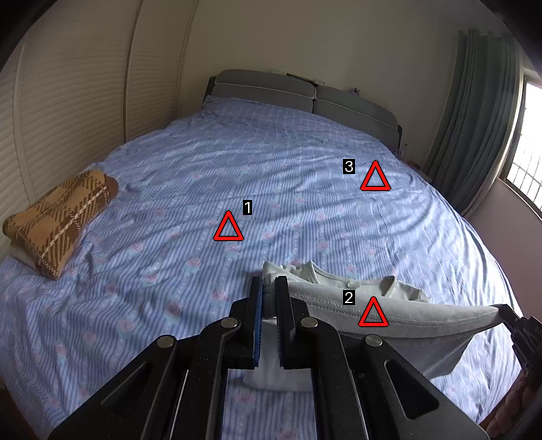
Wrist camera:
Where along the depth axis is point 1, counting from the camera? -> 35.6 centimetres.
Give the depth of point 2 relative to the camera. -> 11.7 centimetres.
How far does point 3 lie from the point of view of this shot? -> 78.2 centimetres.
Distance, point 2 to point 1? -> 28.3 centimetres.
